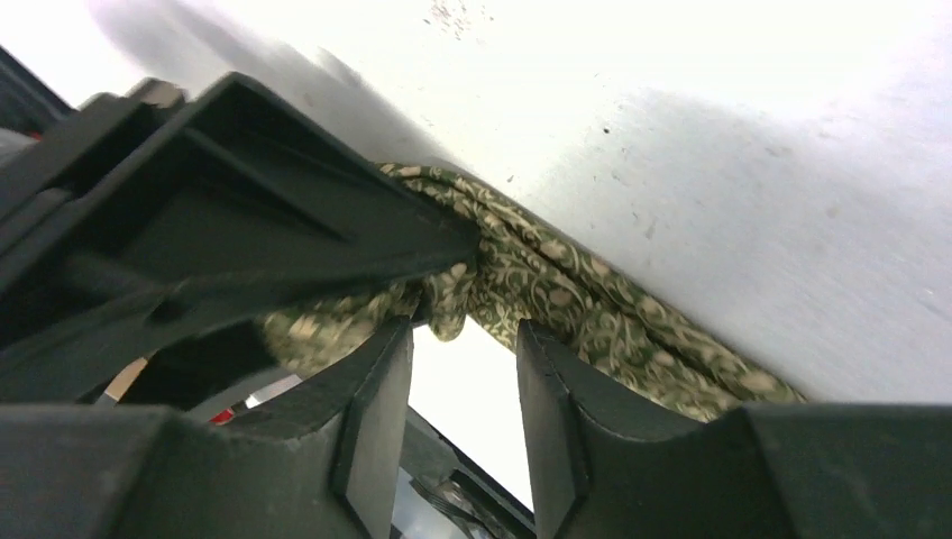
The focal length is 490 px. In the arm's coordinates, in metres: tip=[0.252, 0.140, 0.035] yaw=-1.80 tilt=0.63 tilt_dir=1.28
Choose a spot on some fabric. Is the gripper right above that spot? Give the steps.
Fabric: pixel (537, 280)
Going straight down, the gripper lands at: (492, 295)
Gap right in the image ≈ 0.015 m
Gap up in the image ≈ 0.016 m
Image right, in the arm's axes = (cos(yaw), sin(yaw)) = (cos(-1.80), sin(-1.80)) = (-0.227, -0.974)
Image up, in the arm's axes = (-sin(yaw), cos(yaw)) = (0.974, -0.227)
Move = gap right * image right + gap up * image up = 0.015 * (-0.227, -0.974) + 0.016 * (0.974, -0.227) = (0.012, -0.018) m
Target = tip + move = (0.252, 0.140) + (0.012, -0.018) = (0.264, 0.122) m
Distance to move = sqrt(0.012^2 + (-0.018)^2) = 0.022 m
Lined up (within 0.02 m)? 0.022 >= 0.02, so no
